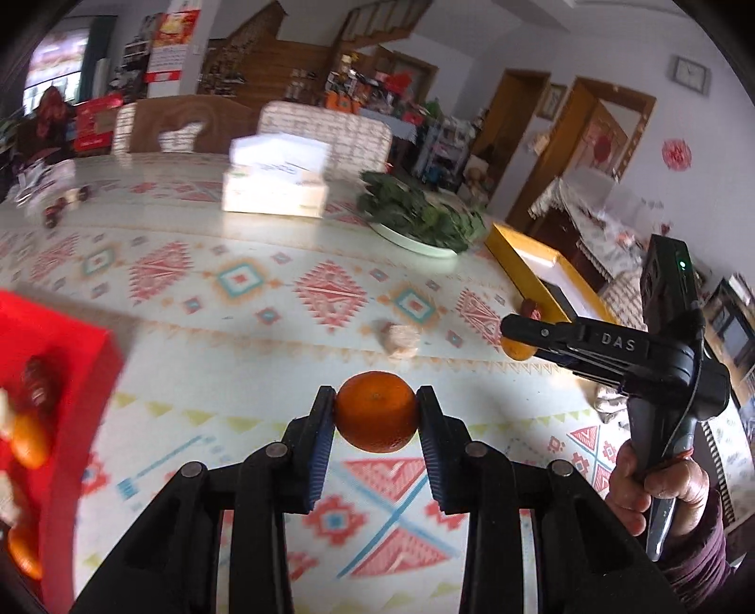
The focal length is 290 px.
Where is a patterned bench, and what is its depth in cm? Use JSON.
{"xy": [346, 139], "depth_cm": 75.7}
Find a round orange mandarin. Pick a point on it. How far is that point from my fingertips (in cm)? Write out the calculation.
Where the fingertips would meet: at (376, 394), depth ≈ 13.1 cm
Round orange mandarin: at (376, 411), depth ≈ 10.8 cm
Ahead = object depth − fingertip depth = 10.8 − 13.1 = -2.3 cm
Right of the fingertips ≈ 0.0 cm
Down from the fingertips ≈ 0.1 cm
Distance = √(ahead² + right² + down²) = √((-2.3)² + 0.0² + 0.1²) = 2.3 cm
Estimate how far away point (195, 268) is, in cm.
24.9
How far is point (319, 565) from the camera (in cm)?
11.7
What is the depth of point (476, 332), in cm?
31.7
